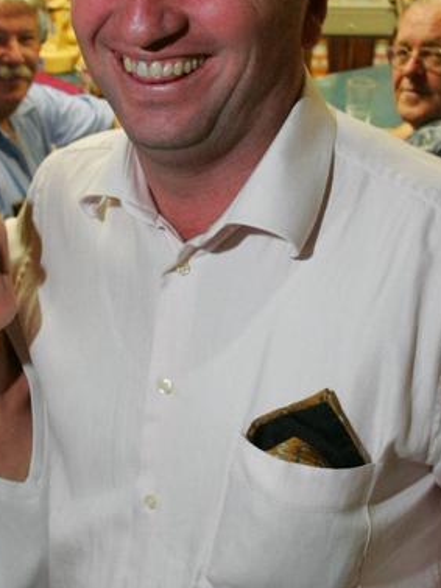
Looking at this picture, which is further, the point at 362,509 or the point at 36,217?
the point at 36,217

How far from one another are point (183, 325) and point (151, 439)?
0.42 ft

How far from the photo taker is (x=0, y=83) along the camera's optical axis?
2.80 meters

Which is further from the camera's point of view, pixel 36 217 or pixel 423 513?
pixel 36 217

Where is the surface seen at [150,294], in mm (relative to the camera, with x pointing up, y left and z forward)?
(0, 80, 1244)

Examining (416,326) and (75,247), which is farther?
(75,247)

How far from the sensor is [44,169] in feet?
4.89

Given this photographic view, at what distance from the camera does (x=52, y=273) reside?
1377 mm

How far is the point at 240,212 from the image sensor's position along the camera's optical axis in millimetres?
1150

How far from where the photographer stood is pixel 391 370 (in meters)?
1.10

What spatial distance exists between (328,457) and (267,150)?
339 millimetres

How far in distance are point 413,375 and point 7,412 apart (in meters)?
0.57

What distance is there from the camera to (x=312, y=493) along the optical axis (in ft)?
3.64

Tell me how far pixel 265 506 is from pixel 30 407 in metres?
0.45

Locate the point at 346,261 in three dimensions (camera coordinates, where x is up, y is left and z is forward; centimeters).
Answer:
(3, -13, 113)

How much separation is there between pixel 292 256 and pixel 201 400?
18 centimetres

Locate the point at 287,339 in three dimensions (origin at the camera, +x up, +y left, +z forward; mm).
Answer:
(-46, -68, 1135)

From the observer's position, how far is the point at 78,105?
3315 mm

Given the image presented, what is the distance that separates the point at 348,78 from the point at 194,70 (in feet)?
11.9

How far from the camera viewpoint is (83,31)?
123cm

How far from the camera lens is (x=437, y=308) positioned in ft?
3.59
